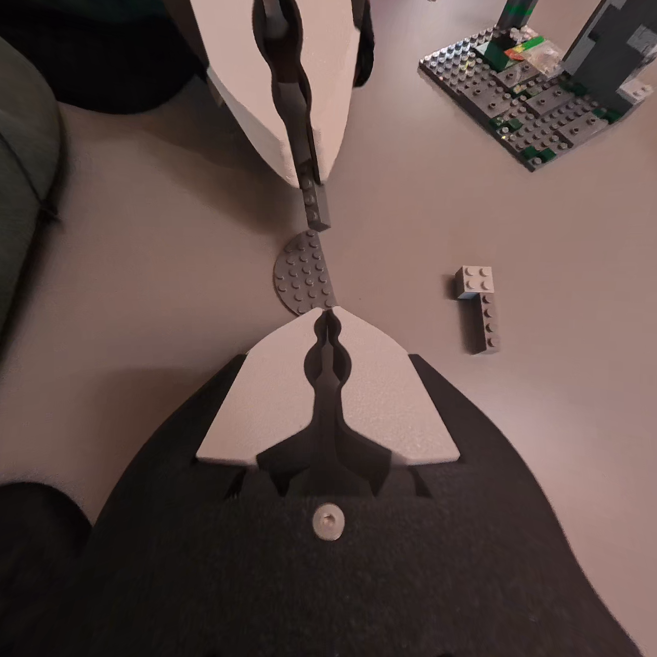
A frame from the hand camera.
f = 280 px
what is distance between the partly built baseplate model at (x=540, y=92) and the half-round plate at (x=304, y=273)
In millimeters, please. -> 224 mm.
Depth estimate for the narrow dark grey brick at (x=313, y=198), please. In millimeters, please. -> 133 mm.
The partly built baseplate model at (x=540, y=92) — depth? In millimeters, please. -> 203 mm.
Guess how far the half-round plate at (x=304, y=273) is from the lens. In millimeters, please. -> 165 mm.
